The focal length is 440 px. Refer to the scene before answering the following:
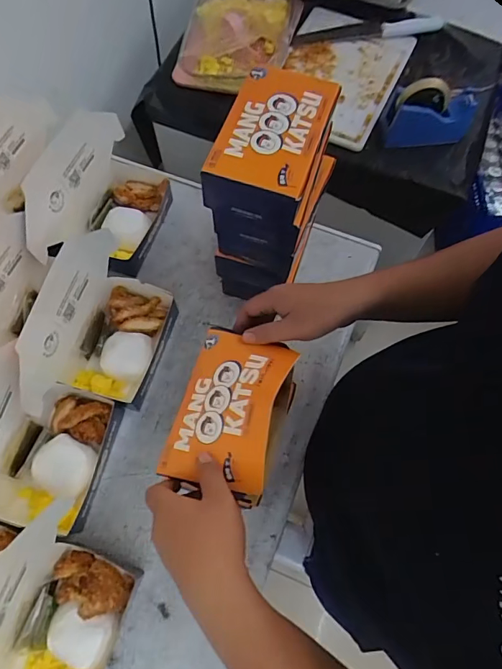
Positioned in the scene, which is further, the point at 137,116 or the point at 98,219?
the point at 137,116

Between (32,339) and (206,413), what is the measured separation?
343 millimetres

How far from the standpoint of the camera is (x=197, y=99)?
889 mm

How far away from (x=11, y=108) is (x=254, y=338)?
0.622m

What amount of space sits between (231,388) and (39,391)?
1.187 feet

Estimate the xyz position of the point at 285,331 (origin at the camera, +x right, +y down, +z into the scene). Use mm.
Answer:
(37, -3, 468)

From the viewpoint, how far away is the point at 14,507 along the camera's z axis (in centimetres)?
60.6

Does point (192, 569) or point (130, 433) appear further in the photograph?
point (130, 433)

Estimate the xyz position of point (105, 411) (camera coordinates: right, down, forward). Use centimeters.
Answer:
(-21.5, 11.3, 64.3)

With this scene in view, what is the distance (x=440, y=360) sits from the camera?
1.821 ft

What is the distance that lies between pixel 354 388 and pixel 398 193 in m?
0.436

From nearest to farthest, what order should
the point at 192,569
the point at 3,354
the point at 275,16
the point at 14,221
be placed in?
the point at 192,569
the point at 3,354
the point at 14,221
the point at 275,16

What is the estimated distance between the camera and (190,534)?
0.355 meters

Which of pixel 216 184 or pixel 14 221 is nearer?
pixel 216 184

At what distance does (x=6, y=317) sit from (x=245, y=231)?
0.390 meters

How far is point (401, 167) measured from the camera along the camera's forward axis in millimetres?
823

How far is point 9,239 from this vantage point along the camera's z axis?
626mm

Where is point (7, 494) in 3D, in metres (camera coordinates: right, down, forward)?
(-0.334, 0.219, 0.597)

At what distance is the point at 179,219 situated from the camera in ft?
2.620

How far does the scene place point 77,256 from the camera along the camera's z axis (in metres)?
0.648

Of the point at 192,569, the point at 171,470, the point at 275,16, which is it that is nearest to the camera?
the point at 192,569

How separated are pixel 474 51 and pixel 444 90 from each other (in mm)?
239

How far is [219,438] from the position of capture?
439 millimetres
